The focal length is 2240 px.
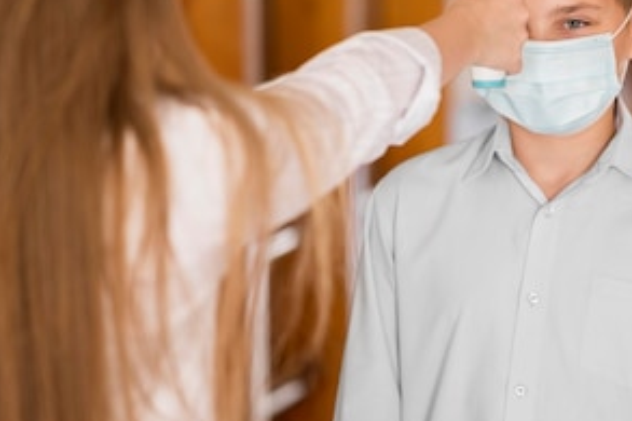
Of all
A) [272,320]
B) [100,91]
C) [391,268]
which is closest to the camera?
[100,91]

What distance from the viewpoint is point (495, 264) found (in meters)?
2.31

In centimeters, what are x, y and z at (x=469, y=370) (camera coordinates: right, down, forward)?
(16, 16, 229)

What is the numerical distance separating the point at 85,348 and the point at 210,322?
13cm

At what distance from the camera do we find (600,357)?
7.42 feet

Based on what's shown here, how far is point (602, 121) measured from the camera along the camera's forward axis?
2.39 m

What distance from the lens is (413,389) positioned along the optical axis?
2313mm

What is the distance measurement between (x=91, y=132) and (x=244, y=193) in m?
0.13

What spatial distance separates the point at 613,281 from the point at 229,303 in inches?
24.0

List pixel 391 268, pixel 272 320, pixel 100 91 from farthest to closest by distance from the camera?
1. pixel 272 320
2. pixel 391 268
3. pixel 100 91

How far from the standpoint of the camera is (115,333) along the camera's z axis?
1748 mm

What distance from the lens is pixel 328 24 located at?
4260 mm

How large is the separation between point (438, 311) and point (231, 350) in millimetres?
523

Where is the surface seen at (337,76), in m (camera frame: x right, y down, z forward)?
(0.02, -0.11, 1.87)

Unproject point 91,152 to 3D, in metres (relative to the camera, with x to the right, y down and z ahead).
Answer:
(-0.17, -0.04, 1.70)

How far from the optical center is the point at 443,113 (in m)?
4.78

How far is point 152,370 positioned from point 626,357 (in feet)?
2.15

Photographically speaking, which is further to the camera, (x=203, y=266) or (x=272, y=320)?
(x=272, y=320)

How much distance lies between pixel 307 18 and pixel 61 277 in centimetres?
260

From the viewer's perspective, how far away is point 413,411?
231 centimetres

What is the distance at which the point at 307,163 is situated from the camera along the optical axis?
5.87ft

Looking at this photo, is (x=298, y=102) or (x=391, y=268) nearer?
(x=298, y=102)
